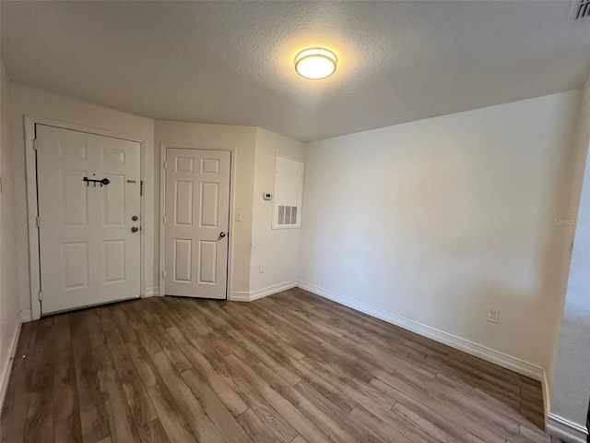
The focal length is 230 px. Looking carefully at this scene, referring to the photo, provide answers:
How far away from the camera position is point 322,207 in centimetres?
355

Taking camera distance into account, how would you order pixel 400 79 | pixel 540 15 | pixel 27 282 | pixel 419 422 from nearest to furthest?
pixel 540 15 → pixel 419 422 → pixel 400 79 → pixel 27 282

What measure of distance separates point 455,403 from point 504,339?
2.91 feet

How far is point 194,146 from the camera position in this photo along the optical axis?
3.04m

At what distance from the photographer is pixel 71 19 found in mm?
1336

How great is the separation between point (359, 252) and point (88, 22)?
315 centimetres

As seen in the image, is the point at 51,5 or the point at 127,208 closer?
the point at 51,5

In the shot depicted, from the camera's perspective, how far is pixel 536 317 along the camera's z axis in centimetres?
195

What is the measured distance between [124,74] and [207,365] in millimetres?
2480

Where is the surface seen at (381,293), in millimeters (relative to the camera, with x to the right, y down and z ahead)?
(1081, 896, 2910)

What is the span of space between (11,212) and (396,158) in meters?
3.88

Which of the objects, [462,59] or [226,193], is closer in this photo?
[462,59]

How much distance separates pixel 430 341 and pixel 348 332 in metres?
0.85

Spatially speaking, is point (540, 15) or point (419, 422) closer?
point (540, 15)

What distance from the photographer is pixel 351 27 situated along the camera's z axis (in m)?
1.29

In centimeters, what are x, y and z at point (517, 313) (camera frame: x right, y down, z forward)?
(195, 80, 203)

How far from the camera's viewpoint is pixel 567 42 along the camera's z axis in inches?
52.8

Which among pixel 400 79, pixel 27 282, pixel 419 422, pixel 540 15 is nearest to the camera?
pixel 540 15

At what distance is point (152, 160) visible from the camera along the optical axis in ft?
9.95

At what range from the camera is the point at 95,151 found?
2637mm

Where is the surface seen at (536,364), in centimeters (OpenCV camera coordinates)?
(204, 121, 196)

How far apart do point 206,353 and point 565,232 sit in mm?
3116

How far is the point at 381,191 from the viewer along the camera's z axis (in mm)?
2898
